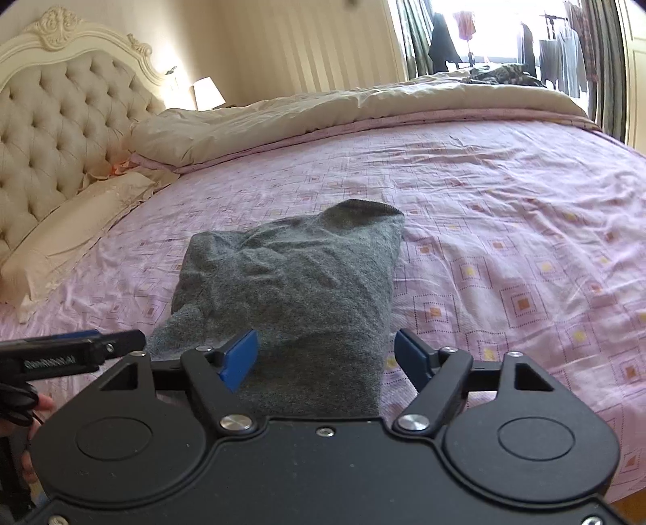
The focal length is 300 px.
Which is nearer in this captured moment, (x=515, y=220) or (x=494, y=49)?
(x=515, y=220)

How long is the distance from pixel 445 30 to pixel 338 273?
2.429 meters

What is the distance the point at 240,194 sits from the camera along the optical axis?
0.581 meters

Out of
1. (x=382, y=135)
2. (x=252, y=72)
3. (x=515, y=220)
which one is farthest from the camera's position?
(x=252, y=72)

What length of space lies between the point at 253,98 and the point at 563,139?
2.538 m

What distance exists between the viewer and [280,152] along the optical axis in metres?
0.825

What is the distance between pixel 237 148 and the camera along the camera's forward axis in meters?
0.900

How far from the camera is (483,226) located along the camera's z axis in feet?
1.028

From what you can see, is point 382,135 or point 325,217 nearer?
point 325,217

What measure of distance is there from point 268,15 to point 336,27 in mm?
618

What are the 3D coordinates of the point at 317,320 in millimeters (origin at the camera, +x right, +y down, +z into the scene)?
(-7, 37, 204)

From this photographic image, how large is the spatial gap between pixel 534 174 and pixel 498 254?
0.249m

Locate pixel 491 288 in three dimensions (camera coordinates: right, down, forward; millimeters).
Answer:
(147, 20, 240)

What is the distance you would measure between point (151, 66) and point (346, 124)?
1.387m

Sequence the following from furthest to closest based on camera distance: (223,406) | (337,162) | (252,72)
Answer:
1. (252,72)
2. (337,162)
3. (223,406)

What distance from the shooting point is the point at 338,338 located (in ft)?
0.626

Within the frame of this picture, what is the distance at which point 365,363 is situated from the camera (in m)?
0.181

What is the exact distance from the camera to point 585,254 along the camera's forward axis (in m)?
0.232

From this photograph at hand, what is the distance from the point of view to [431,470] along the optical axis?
4.3 cm

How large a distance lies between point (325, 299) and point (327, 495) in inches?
6.97

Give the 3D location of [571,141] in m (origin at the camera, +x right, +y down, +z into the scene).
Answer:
(0.591, -0.301, 0.504)

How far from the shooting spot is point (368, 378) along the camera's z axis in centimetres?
17.5
